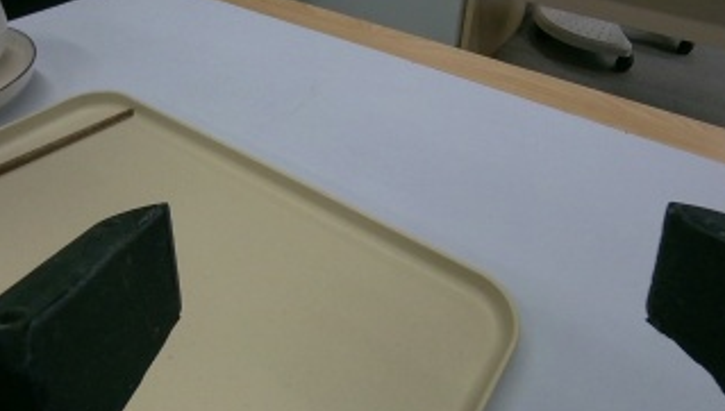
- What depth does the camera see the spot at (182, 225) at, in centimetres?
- 30.2 centimetres
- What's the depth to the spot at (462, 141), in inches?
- 14.9 inches
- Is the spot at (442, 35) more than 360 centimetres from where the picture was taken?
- no
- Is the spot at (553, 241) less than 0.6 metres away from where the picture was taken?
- yes
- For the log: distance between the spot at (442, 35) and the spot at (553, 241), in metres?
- 1.321 metres
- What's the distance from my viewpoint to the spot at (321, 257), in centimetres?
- 28.6 centimetres
